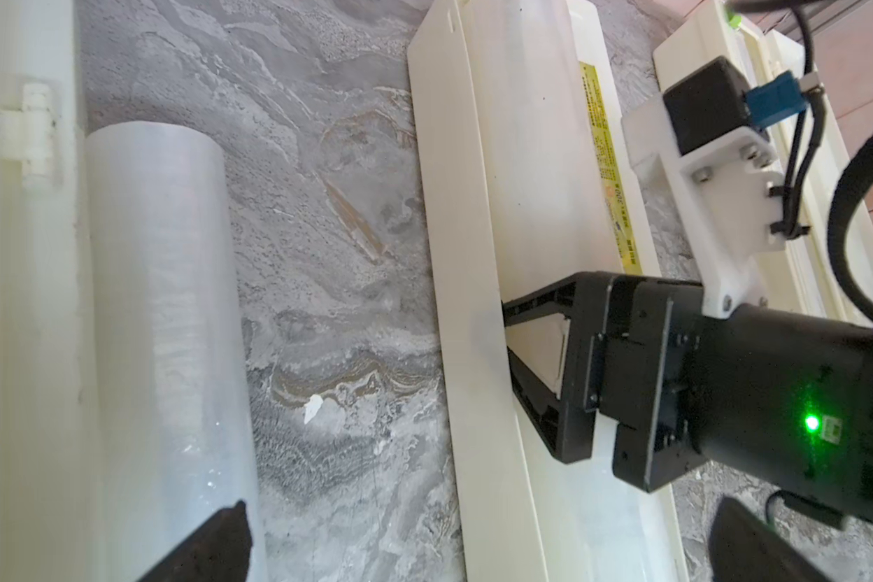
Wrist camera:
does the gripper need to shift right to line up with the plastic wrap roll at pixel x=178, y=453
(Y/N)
N

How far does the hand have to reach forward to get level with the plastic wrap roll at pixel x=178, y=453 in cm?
approx. 4.8 cm

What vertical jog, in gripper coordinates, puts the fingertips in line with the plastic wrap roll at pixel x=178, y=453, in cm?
down: 3.6 cm

